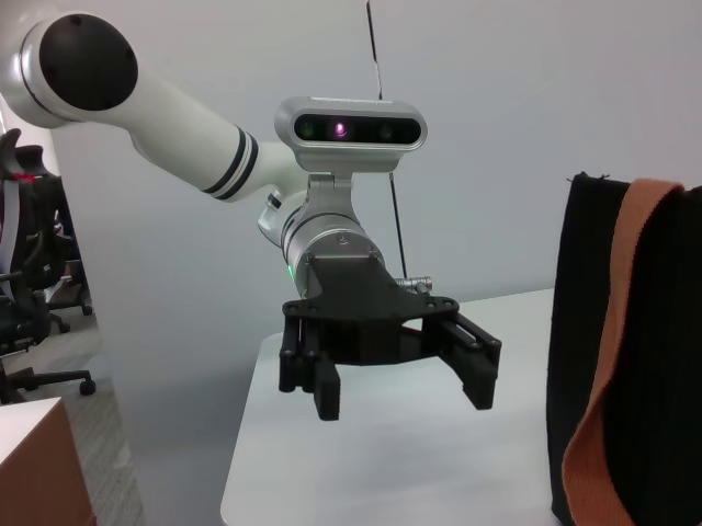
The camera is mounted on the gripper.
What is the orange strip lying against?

The orange strip is lying against the black fabric-like object on the right.

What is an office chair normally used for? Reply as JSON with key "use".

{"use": "sitting at a desk"}

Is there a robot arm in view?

Yes, there is a robot arm in view.

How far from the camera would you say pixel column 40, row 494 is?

around 111 centimeters

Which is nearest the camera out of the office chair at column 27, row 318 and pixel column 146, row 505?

pixel column 146, row 505

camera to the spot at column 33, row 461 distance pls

around 110 centimeters

